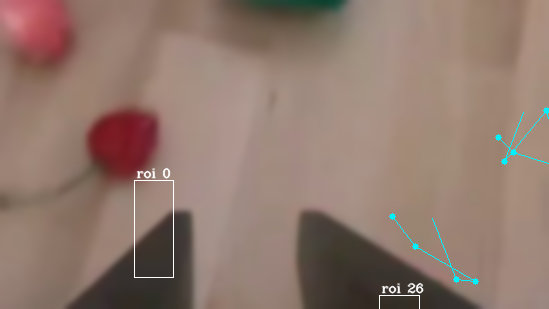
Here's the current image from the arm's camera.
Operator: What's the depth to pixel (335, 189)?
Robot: 21.2 centimeters
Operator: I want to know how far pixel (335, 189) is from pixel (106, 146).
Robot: 8.1 centimeters
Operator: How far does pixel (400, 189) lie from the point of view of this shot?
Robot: 21.6 centimeters
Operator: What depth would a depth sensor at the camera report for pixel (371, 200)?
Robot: 21.3 centimeters
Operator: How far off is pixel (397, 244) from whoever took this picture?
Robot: 20.9 centimeters
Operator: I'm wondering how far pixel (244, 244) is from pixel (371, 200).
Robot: 4.7 centimeters
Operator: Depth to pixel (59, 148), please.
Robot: 20.4 centimeters
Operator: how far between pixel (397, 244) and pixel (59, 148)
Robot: 12.3 centimeters
